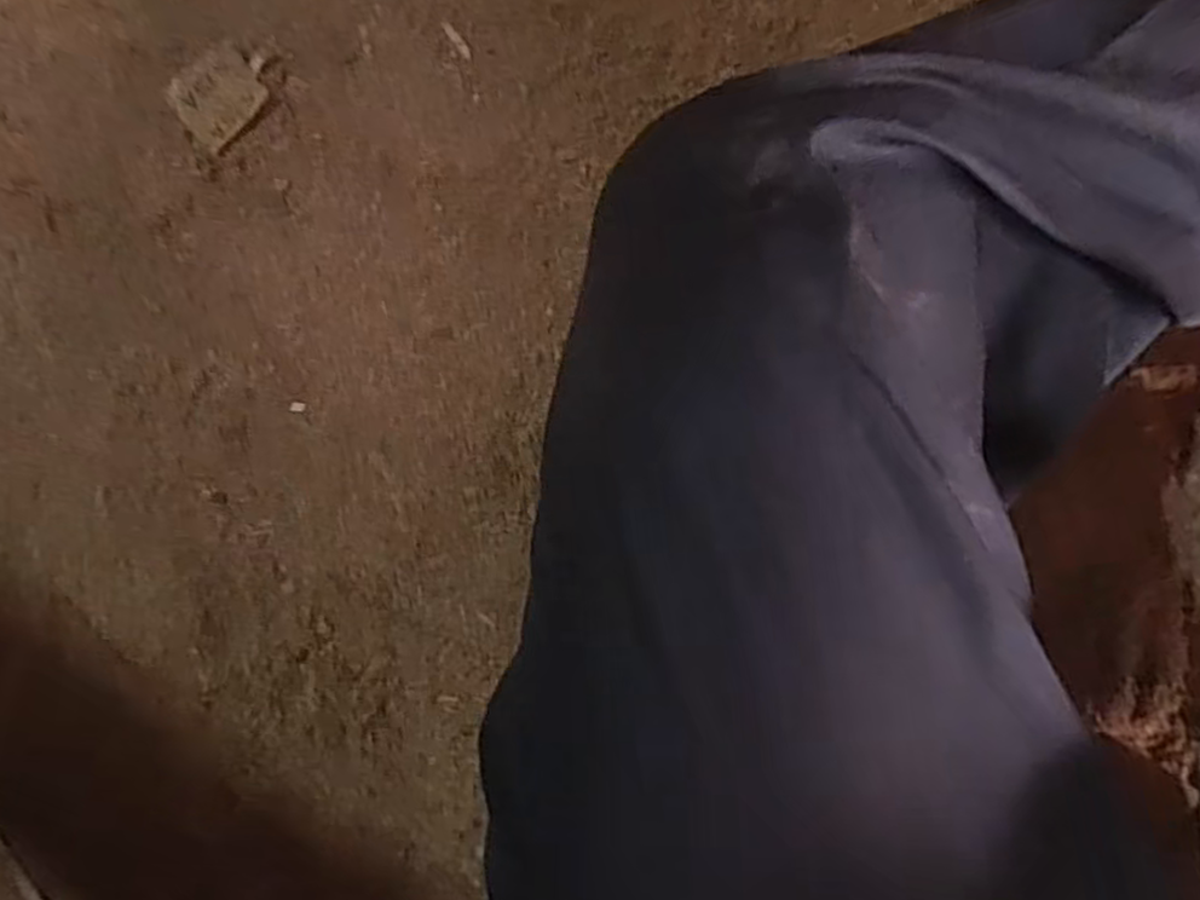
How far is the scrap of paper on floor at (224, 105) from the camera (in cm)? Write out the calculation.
Edges: (186, 128), (261, 57)
Actual size: about 5.5 cm
Apparent size = sqrt((261 - 186)^2 + (128 - 57)^2) = 103 px
Focal length: about 880 px
Depth = focal length * actual size / apparent size = 880 * 5.5 / 103 = 47.0 cm
